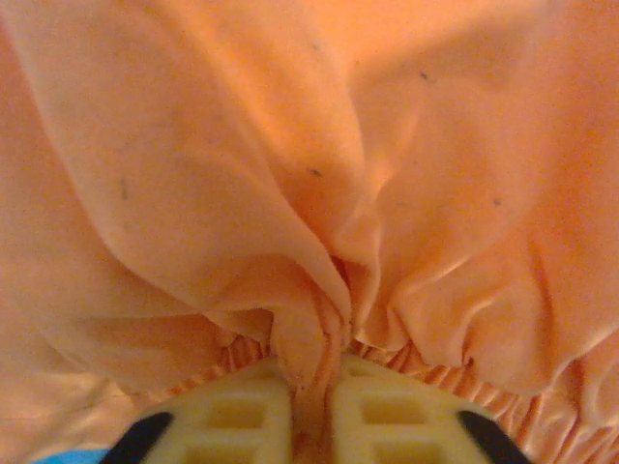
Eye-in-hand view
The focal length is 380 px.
Input: How far is point (397, 278) from where the picture was taken? Use cm.
Output: about 9.0 cm
Input: Camera-to-point (542, 440) range? Use cm.
Output: about 10.1 cm
Input: does point (433, 225) sit further than 5 cm away from the lens
Output: yes
Input: Give the depth of point (475, 232) relative to the camera. Use cm.
Output: about 8.7 cm
